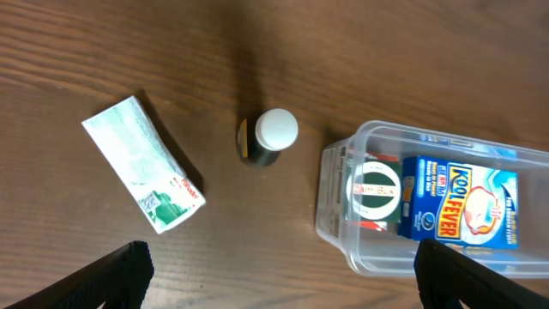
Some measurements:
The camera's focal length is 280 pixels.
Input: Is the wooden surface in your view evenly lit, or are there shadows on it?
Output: There are shadows on it.
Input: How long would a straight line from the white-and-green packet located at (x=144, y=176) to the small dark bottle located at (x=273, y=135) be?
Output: 12.9 cm
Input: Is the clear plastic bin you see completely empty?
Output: No, the clear bin has items in it, including a blue box labelled KOOLFEVER.
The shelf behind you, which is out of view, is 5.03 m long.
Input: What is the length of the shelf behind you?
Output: 5.03 m
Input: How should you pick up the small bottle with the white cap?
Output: Close your gripper gently around its sides and lift it straight up.
